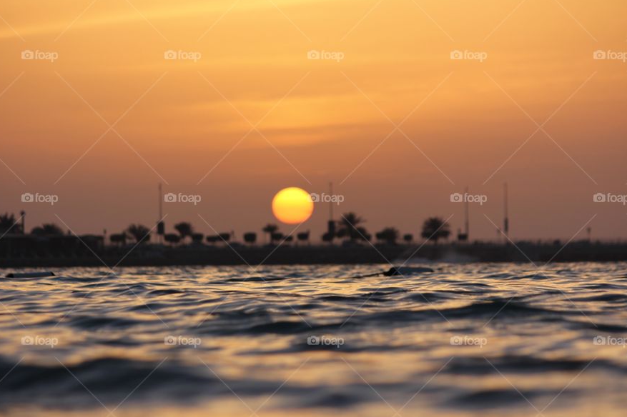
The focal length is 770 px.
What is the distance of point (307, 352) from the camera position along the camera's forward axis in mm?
13054

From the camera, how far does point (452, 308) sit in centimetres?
1907

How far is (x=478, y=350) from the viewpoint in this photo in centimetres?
1291

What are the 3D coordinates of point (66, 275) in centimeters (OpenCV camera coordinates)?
(-1222, 334, 3817)

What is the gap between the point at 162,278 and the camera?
40490 mm

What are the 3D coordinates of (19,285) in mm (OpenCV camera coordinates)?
(-11463, 3000, 30142)

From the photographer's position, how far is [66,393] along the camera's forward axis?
33.7 ft

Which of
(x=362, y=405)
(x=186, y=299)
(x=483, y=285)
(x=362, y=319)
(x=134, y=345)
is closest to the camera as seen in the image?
(x=362, y=405)

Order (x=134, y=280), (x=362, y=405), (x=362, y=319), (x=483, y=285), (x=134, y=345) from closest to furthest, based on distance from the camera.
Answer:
(x=362, y=405) < (x=134, y=345) < (x=362, y=319) < (x=483, y=285) < (x=134, y=280)

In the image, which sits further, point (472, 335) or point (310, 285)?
point (310, 285)

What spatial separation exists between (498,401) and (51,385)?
19.9ft

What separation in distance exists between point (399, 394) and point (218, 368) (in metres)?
3.12

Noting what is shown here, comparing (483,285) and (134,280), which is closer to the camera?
(483,285)

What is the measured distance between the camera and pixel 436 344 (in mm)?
13615

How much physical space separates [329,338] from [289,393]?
15.3 ft

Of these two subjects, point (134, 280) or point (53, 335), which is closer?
point (53, 335)

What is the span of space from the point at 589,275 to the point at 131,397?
2871 centimetres

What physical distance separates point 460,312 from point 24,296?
13922 mm

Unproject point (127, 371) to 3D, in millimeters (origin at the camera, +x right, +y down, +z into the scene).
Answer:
(-2774, 2439, 11525)

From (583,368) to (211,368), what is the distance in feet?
18.1

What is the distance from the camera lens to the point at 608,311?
60.9ft

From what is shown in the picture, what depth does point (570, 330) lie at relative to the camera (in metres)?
15.3

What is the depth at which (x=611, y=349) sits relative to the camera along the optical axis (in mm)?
13051
